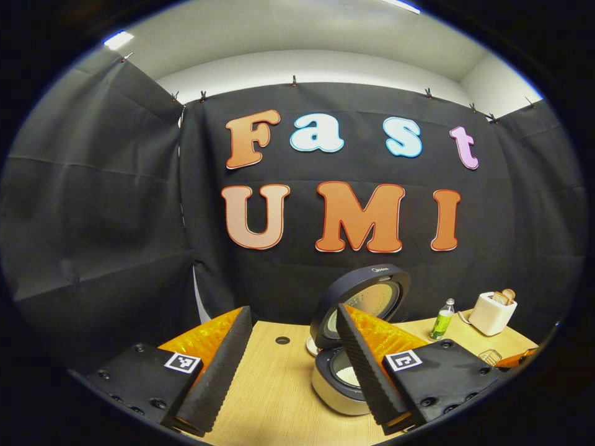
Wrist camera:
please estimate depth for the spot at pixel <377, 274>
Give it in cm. 32.6
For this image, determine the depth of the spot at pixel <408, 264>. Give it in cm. 75.1
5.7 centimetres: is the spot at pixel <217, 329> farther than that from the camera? yes
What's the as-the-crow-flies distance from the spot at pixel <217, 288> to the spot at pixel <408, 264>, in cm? 97.2
